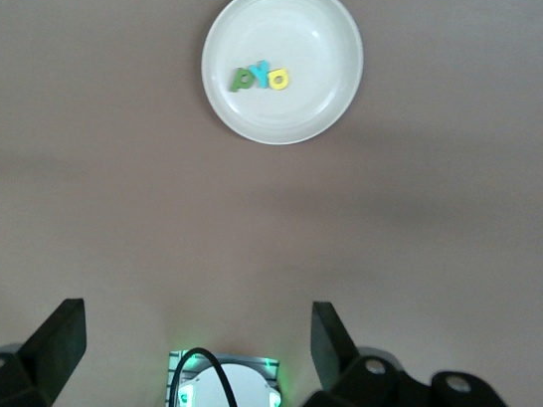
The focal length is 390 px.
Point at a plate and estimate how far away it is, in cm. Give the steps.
Pixel: (282, 54)
Opposite edges: (202, 62), (362, 62)
Apparent span = 362 - 202 = 160 px
Real span ≈ 19.8 cm
Depth = focal length * real span / apparent span = 390 * 19.8 / 160 = 48.3 cm
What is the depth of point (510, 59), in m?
0.49
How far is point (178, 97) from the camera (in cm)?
51.5
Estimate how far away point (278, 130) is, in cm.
51.8
